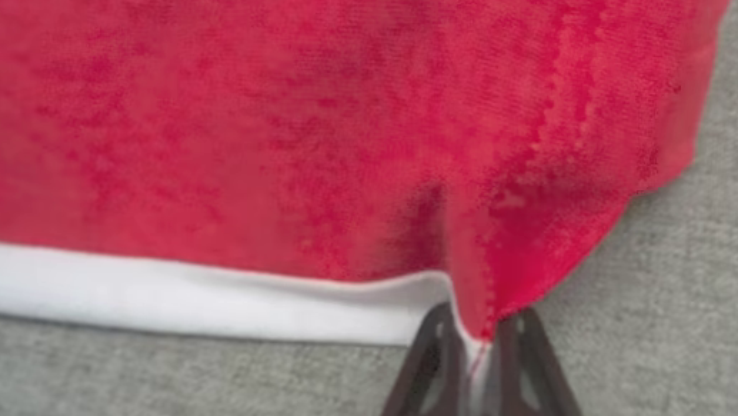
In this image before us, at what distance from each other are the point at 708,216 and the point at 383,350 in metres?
0.053

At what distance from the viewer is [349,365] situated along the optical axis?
99 millimetres

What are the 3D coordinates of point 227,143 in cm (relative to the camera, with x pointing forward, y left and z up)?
(10.6, 2.0, 0.9)

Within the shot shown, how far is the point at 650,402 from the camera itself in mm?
88

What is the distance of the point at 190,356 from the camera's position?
10.4cm

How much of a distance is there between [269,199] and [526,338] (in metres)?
0.042

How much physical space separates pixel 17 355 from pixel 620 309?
3.51 inches

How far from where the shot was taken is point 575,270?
0.101 meters

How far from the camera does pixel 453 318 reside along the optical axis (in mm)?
93

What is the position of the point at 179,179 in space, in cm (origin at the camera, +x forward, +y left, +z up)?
(10.5, 2.7, 0.4)

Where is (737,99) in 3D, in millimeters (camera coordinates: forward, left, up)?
(114, -62, 18)

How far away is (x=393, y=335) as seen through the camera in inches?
3.89

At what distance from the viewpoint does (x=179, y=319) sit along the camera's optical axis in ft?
0.347

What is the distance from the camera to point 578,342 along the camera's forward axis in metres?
0.095

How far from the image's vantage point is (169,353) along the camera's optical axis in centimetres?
10.5

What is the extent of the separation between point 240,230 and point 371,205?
20 mm
